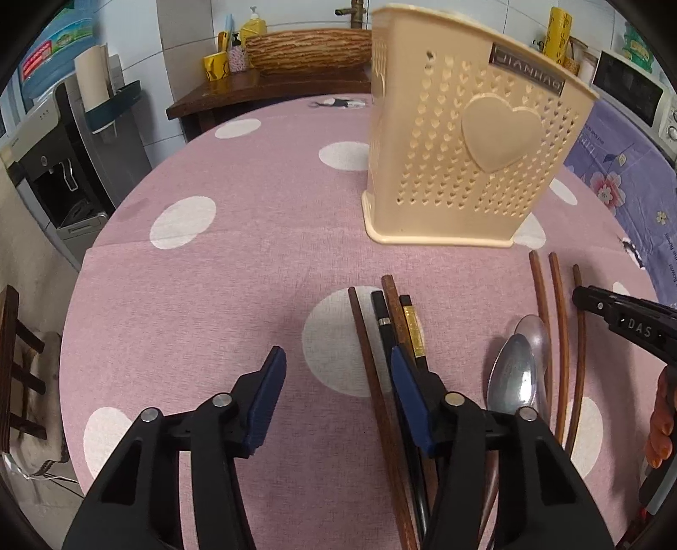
**Depth reading at the cream perforated utensil holder at (470,157)? Give it in meters. If it isn't there, say 'unknown'.**
0.12 m

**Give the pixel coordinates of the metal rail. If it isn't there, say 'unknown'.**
unknown

